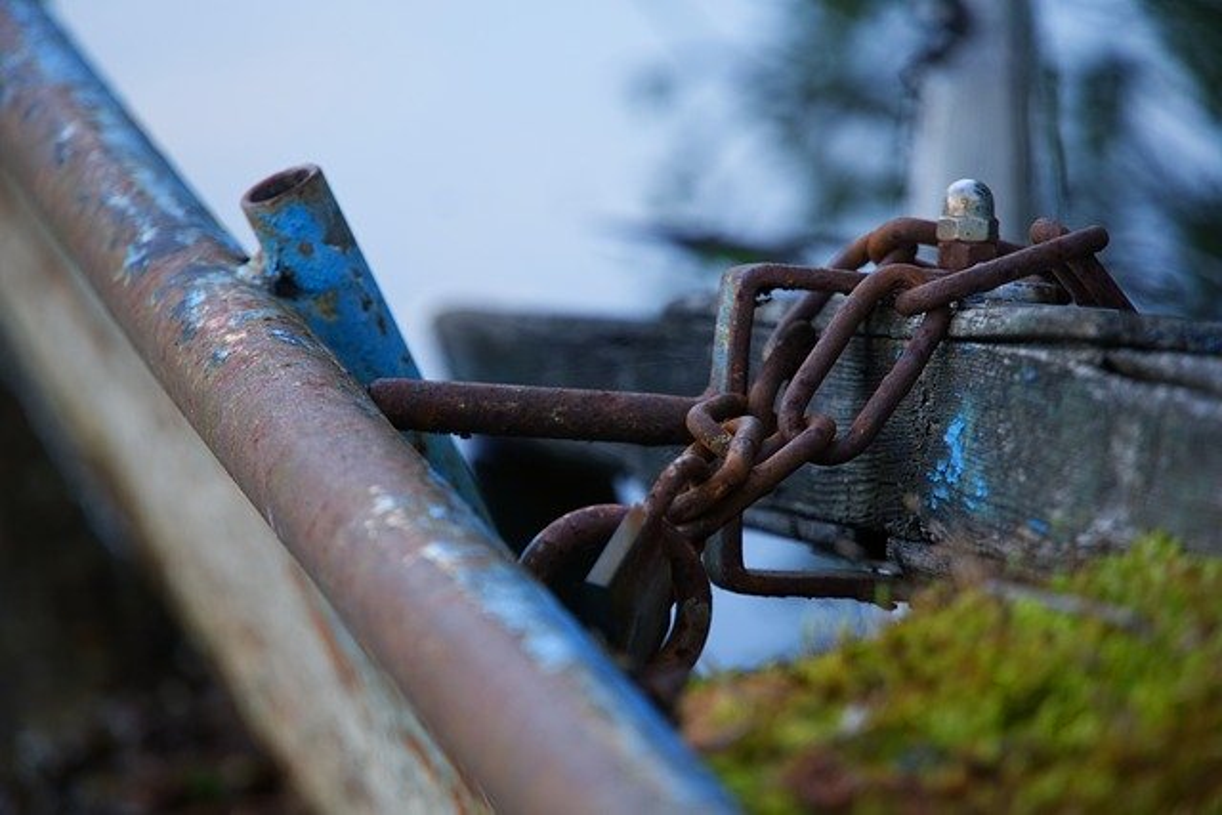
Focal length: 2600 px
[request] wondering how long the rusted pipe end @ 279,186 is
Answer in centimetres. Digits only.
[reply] 3.3
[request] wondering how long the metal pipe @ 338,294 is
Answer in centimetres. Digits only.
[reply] 16.0
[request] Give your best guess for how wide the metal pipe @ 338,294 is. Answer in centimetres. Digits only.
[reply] 3.2
